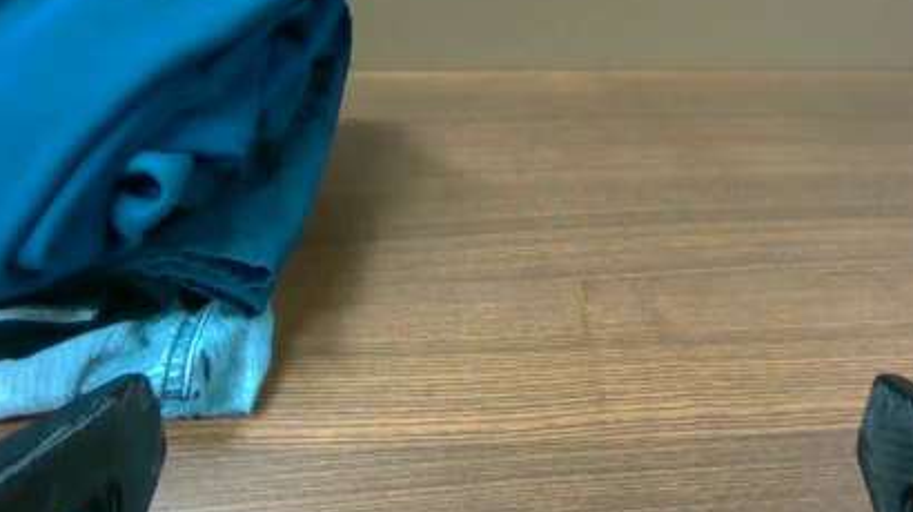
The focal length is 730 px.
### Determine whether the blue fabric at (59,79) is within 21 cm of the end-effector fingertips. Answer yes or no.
No.

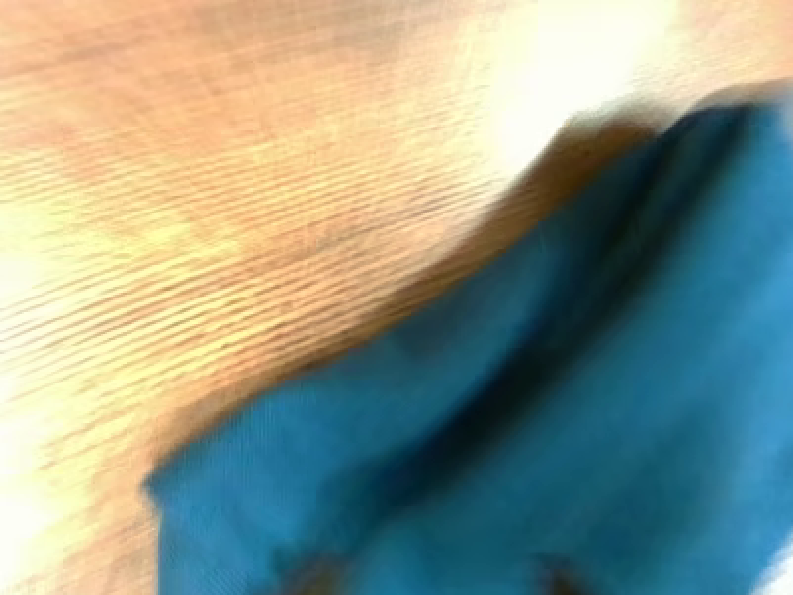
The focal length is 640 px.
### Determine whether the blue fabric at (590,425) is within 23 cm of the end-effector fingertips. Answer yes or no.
Yes.

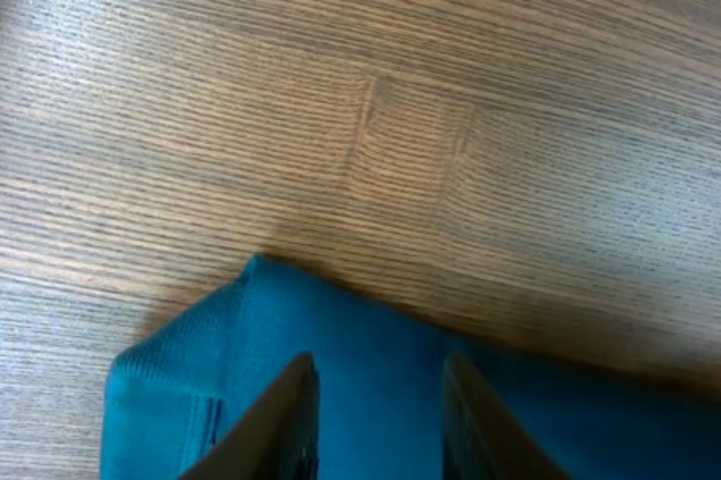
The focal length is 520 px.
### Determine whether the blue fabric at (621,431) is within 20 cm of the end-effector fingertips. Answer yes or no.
Yes.

